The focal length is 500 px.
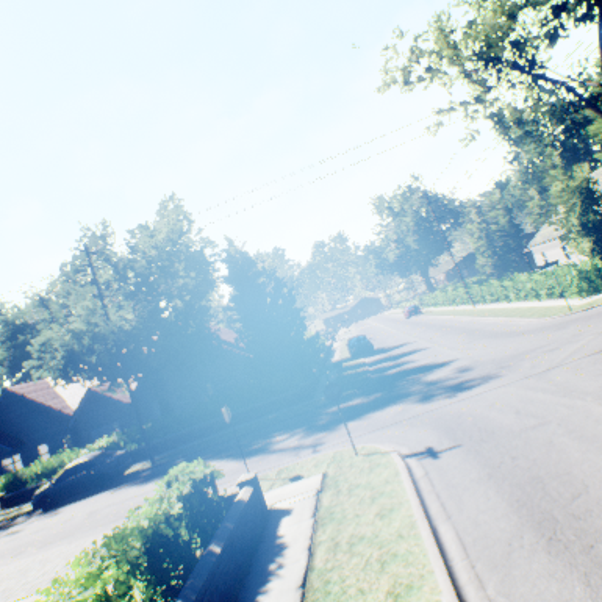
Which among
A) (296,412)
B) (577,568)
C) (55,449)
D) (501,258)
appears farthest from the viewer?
(501,258)

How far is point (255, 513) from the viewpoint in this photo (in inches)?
456

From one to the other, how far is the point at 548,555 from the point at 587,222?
825 inches

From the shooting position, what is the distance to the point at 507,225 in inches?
3102

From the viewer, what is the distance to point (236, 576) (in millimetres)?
9301

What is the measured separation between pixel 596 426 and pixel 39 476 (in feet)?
97.7

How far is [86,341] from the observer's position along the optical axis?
28733 mm

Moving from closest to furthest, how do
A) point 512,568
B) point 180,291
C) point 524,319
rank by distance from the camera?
1. point 512,568
2. point 524,319
3. point 180,291

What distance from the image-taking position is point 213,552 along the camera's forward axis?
878 centimetres

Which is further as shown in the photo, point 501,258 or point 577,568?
point 501,258

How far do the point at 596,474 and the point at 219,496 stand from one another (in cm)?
743

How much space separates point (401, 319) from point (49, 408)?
50283 millimetres

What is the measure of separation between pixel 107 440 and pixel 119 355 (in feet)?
23.3

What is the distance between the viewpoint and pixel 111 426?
38.2m

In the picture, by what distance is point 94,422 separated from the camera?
38343 millimetres

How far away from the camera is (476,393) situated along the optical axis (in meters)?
16.4

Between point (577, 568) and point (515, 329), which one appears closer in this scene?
point (577, 568)

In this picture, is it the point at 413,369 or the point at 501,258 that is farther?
the point at 501,258

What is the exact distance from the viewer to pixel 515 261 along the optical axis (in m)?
79.2

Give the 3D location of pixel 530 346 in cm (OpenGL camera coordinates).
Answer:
(892, -168, -2057)

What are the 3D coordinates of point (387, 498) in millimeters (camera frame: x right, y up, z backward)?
(1639, -3833, -10435)

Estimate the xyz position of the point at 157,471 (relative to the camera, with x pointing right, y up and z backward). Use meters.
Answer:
(-6.84, -7.88, -23.88)

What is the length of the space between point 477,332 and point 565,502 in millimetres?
23426
